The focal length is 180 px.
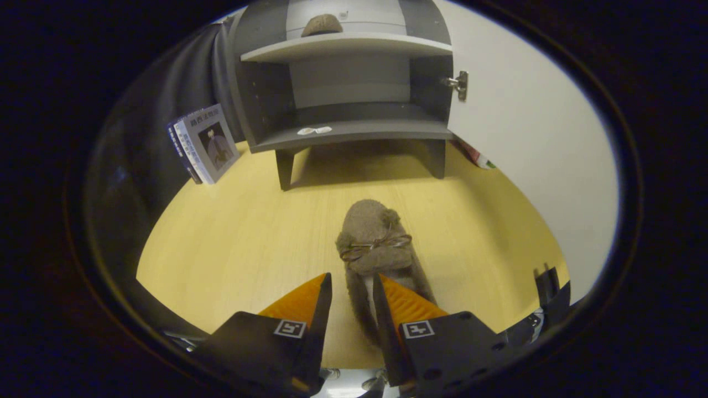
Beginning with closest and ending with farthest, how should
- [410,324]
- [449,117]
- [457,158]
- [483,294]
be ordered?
[410,324]
[483,294]
[449,117]
[457,158]

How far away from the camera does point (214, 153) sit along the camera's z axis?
1.239 ft

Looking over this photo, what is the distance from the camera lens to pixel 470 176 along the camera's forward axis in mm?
355

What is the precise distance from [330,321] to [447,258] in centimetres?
18.3

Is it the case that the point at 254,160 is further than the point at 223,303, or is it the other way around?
the point at 254,160

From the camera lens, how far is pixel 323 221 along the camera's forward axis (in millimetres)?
286

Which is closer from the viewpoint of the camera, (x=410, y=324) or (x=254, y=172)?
(x=410, y=324)

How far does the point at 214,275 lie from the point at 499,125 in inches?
18.89

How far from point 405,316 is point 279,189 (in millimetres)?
352

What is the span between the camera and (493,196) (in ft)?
1.00

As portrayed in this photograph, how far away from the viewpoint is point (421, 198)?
0.31 meters

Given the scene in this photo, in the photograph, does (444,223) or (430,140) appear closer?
(444,223)

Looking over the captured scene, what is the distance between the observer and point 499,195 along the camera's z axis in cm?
30.5

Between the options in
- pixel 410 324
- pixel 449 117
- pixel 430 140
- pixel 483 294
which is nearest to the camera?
pixel 410 324

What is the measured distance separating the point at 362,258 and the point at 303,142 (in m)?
0.20

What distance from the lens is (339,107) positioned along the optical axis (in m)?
0.41

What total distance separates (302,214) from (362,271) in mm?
167

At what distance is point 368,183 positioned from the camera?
0.35 meters

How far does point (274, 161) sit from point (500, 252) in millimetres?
556

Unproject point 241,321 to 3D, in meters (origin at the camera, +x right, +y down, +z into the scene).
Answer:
(-0.058, 0.066, 0.057)

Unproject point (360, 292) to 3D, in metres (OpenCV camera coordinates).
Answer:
(0.002, 0.120, 0.197)

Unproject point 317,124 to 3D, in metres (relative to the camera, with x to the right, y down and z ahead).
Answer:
(-0.074, -0.170, 0.294)

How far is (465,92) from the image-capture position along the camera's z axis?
179 mm
